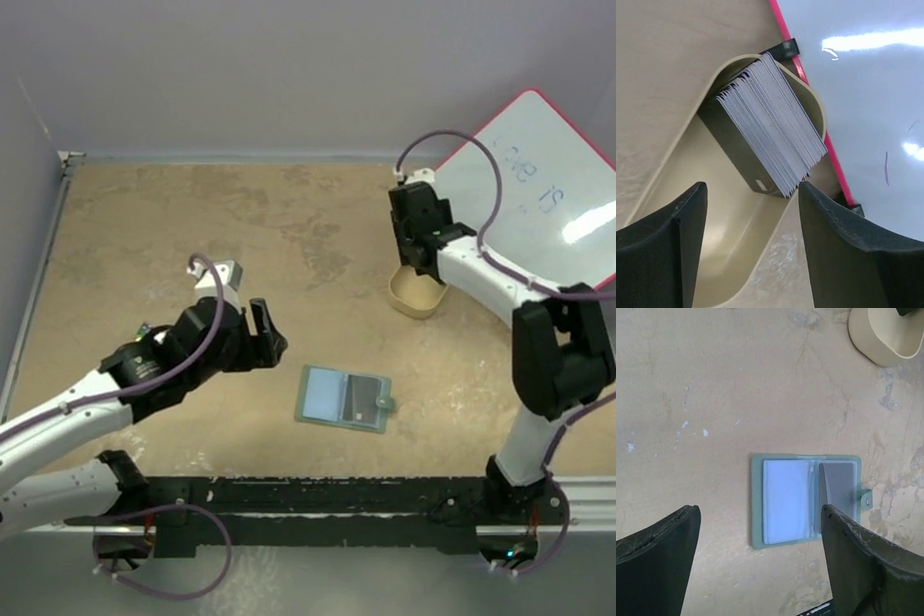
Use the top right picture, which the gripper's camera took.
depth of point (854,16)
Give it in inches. 8.5 in
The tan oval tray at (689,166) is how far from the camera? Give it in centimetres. 22.6 cm
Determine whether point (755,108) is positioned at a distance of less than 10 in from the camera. yes
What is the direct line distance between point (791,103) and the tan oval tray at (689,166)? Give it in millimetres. 97 mm
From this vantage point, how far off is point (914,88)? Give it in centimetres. 21.8 cm
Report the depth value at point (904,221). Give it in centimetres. 24.8 cm
